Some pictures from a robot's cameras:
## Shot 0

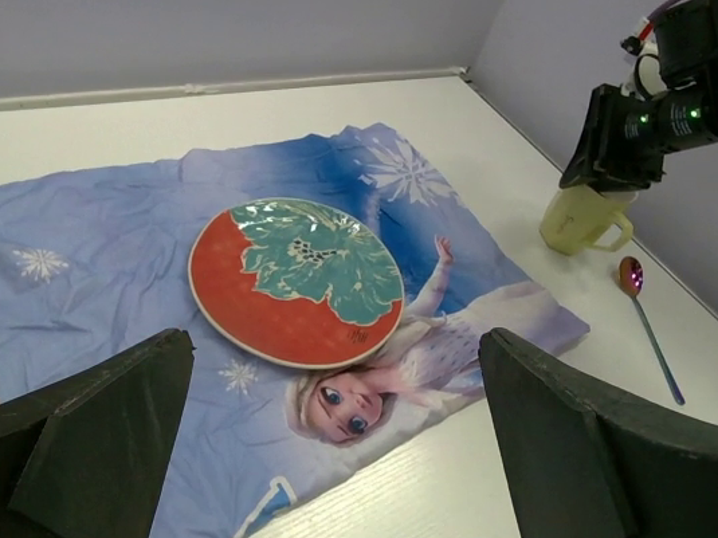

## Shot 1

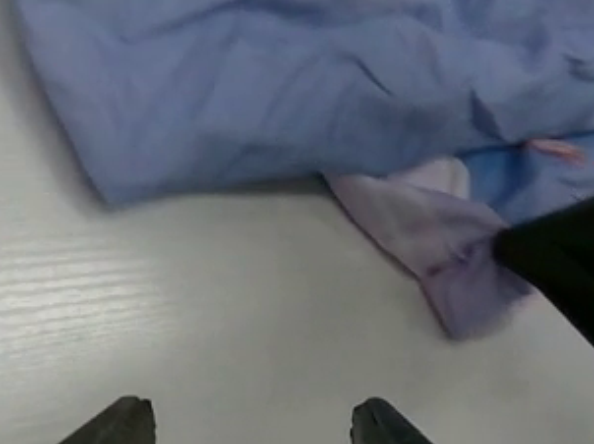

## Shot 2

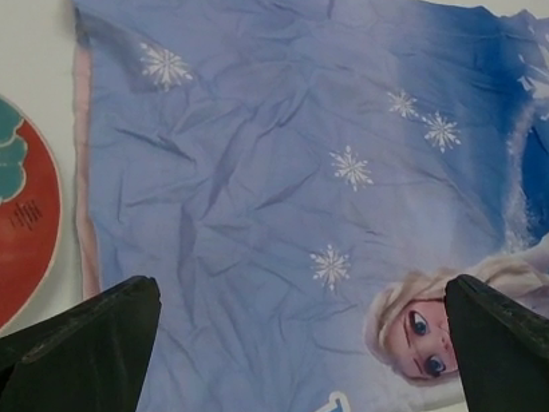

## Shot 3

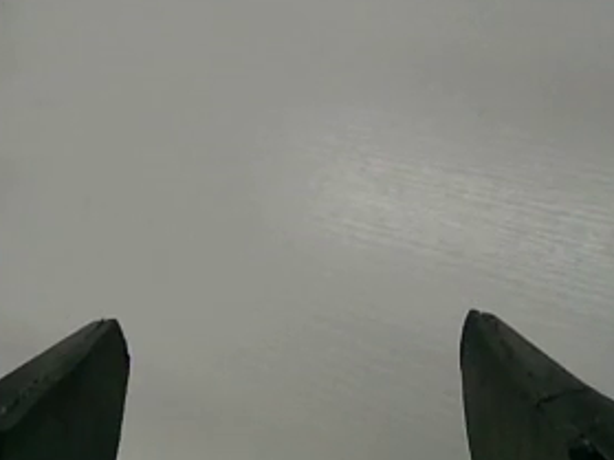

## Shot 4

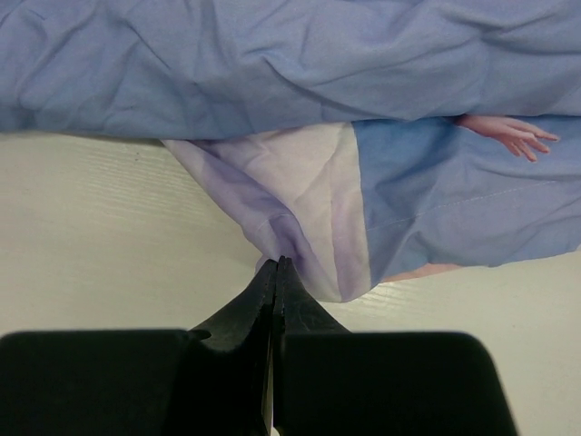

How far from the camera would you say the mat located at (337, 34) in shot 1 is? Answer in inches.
12.7
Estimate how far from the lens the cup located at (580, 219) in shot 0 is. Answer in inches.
25.9
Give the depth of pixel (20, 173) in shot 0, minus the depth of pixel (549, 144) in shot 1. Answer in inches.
3.9
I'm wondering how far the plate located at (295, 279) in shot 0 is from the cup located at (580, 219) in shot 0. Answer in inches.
14.6
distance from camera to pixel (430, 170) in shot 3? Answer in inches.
15.2
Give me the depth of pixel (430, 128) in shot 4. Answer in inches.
7.0
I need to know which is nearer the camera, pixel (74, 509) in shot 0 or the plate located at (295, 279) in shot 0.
pixel (74, 509) in shot 0
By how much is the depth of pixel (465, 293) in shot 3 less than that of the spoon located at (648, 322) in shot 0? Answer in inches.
11.5
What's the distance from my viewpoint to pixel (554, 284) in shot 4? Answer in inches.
8.4
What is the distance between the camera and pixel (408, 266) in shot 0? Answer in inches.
23.3
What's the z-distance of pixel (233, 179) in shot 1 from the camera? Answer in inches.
12.2
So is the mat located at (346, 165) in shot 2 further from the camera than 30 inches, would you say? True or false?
False
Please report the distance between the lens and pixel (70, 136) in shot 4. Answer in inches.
7.2
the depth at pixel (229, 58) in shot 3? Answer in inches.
17.7
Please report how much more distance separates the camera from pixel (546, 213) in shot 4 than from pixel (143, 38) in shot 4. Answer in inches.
1.7
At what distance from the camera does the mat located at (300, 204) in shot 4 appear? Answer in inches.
6.8
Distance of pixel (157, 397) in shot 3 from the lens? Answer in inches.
17.8
